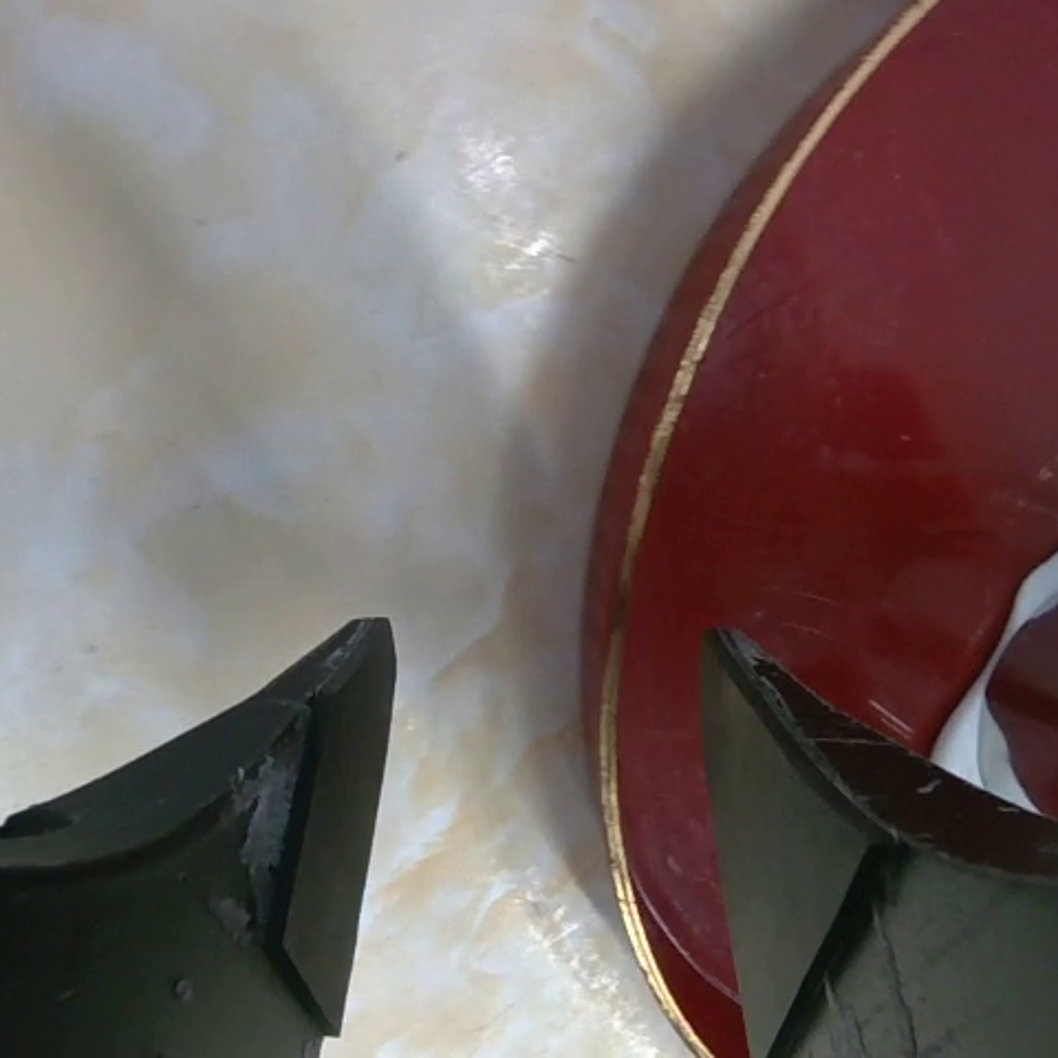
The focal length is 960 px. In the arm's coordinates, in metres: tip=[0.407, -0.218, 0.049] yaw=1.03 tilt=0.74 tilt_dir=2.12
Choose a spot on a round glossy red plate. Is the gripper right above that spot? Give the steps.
Round glossy red plate: pixel (1056, 274)
Going straight down, the gripper lands at: (474, 598)
Offset right in the picture: about 0.138 m
Offset up in the picture: about 0.060 m
Picture right, in the arm's axes = (cos(yaw), sin(yaw)) = (cos(1.03), sin(1.03)) = (0.515, 0.857)
Picture up, in the arm's axes = (-sin(yaw), cos(yaw)) = (-0.857, 0.515)
Move = offset right * picture right + offset up * picture up = 0.138 * (0.515, 0.857) + 0.060 * (-0.857, 0.515) = (0.020, 0.149) m
Target = tip + move = (0.407, -0.218) + (0.020, 0.149) = (0.427, -0.069) m
Distance to move = sqrt(0.020^2 + 0.149^2) = 0.150 m
Lined up (within 0.02 m)? 0.150 >= 0.02, so no
